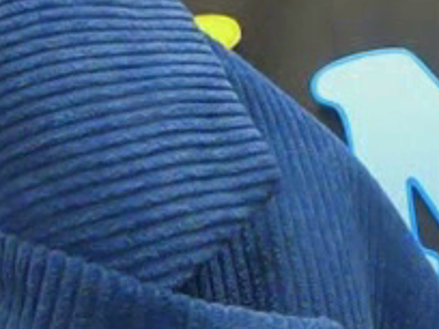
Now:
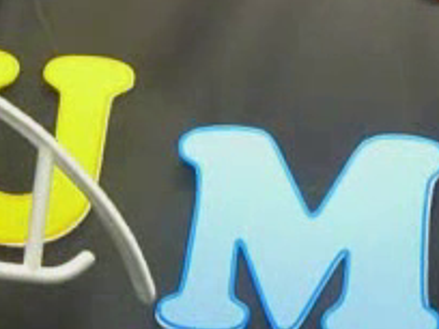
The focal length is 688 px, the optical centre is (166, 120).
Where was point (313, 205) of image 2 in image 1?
out of view
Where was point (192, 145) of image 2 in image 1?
[327, 84]
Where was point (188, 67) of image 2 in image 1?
[294, 2]
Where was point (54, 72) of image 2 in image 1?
hidden
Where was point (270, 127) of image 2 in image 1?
[406, 44]
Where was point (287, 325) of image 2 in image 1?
out of view
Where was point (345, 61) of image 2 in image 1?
out of view
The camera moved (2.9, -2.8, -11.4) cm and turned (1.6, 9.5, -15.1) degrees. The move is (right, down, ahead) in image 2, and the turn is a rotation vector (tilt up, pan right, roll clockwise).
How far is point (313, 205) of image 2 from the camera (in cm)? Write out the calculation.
Same point in image 1: out of view, so can't triangulate
Depth by eye: about 82.8 cm
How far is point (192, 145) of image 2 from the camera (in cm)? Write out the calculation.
Same point in image 1: (327, 84)
Lens distortion: too large to triangulate
Depth by eye: about 87.1 cm
